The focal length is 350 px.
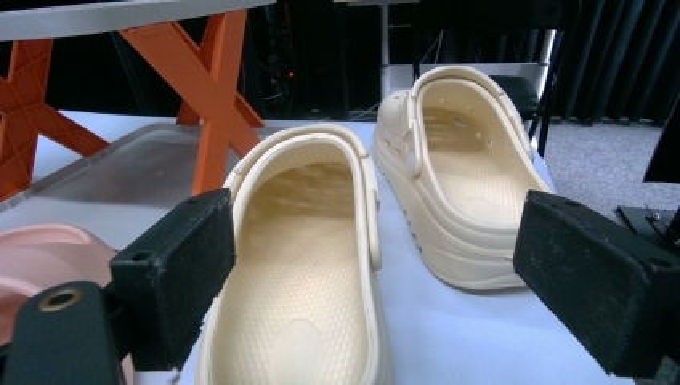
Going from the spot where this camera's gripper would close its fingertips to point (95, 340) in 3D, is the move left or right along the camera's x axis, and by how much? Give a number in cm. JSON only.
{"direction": "left", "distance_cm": 4.4}

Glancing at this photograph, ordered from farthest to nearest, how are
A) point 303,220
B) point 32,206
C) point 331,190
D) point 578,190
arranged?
point 578,190 > point 32,206 > point 331,190 > point 303,220

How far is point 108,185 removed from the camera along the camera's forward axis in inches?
14.87

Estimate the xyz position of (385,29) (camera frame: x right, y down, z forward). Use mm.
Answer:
(233, -815, 1746)

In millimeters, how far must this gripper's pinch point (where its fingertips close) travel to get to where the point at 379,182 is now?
242

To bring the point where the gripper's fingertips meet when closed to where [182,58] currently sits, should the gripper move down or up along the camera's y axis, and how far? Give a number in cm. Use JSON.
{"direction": "up", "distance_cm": 10.2}

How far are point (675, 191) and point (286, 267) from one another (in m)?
1.756

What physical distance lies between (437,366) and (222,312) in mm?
114

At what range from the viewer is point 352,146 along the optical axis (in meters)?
0.202

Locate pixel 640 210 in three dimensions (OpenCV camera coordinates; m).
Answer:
(1.077, 0.068, 1.235)

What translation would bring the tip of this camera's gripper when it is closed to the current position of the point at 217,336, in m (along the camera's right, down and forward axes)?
(-0.064, 0.058, 0.043)

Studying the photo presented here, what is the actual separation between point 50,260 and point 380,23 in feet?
6.041

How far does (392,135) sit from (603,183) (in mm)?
1510

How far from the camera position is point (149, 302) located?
0.208 ft

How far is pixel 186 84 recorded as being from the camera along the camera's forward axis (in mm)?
255

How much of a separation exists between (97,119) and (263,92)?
1.443m

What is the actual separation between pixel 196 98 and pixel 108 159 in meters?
0.251

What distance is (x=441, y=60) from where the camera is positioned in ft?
6.328

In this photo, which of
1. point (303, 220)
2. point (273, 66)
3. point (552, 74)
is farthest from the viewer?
point (273, 66)

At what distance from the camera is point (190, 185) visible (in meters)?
0.366

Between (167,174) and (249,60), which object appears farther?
(249,60)

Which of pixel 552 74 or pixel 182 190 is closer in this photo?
pixel 182 190

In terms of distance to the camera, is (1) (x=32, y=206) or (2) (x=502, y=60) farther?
(2) (x=502, y=60)

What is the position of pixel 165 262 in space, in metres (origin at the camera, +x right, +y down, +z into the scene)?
(-0.032, 0.013, 0.065)

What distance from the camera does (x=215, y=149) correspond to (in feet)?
0.964

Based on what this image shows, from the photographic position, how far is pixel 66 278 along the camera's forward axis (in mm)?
180

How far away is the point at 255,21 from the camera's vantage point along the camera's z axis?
1.925 meters
